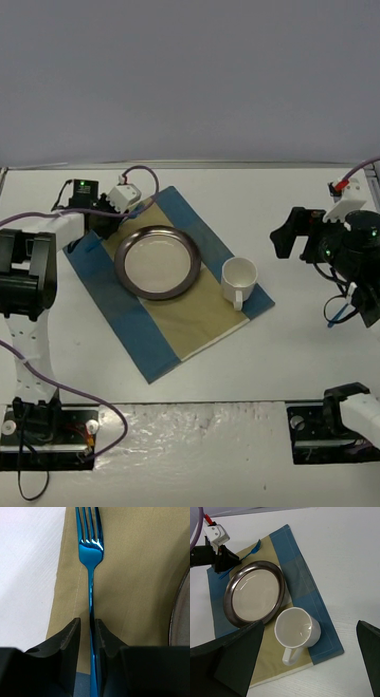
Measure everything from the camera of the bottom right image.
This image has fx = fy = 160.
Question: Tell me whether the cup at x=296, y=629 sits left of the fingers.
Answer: Yes.

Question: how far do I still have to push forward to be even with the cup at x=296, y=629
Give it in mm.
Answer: 121 mm.

